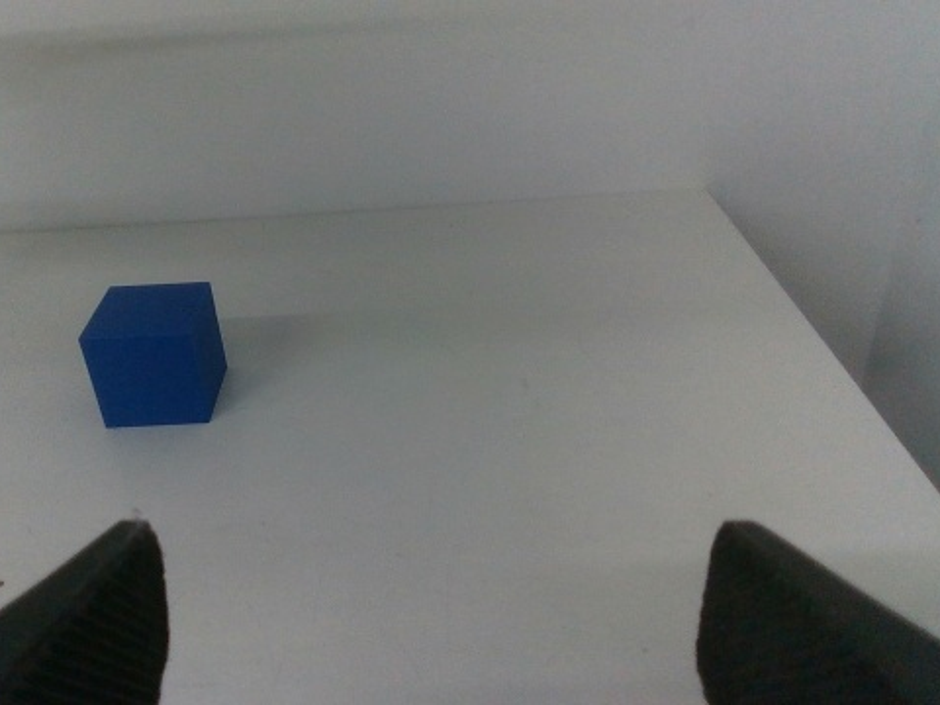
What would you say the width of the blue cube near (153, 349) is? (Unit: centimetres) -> approx. 6.6 cm
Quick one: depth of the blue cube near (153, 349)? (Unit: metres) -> approx. 0.402 m
